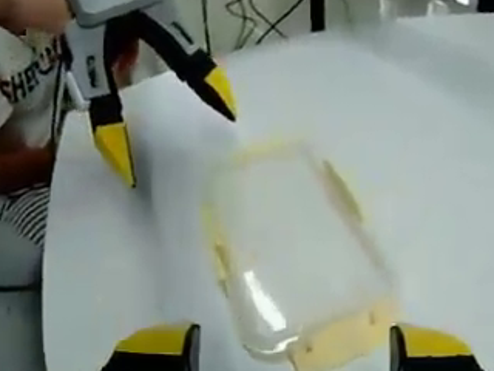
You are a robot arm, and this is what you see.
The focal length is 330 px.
Could a parallel gripper set to 4.6 centimetres close around the container? no
How far is the container from me, looking through this camera in cm? 23.1
